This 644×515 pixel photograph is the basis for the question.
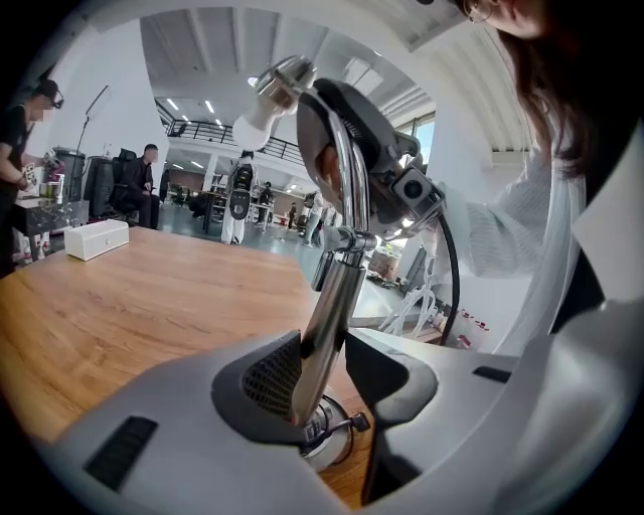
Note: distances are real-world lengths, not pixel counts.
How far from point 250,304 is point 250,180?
2.236 metres

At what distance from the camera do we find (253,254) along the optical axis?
761mm

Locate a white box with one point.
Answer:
(96, 240)

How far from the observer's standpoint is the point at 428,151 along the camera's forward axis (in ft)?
9.456

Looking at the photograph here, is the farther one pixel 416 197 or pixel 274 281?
pixel 274 281

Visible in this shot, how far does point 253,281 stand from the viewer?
1.682 feet

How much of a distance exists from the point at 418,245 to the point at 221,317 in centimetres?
310.7

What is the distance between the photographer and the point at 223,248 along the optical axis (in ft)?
2.304

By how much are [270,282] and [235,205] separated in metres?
2.070

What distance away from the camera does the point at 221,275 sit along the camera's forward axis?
47.5 cm

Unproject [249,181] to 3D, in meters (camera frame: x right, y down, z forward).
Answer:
(-1.087, -1.135, 2.001)

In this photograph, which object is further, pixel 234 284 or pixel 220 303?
pixel 234 284

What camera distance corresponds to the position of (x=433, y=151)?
238.9 centimetres

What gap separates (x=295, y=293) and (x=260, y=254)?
39.3 cm

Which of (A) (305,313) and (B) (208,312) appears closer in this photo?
(B) (208,312)

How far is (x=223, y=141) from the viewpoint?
4578 mm

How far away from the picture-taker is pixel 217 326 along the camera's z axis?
0.915 feet

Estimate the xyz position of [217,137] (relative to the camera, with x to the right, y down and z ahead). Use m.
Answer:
(-4.189, -4.853, 4.435)
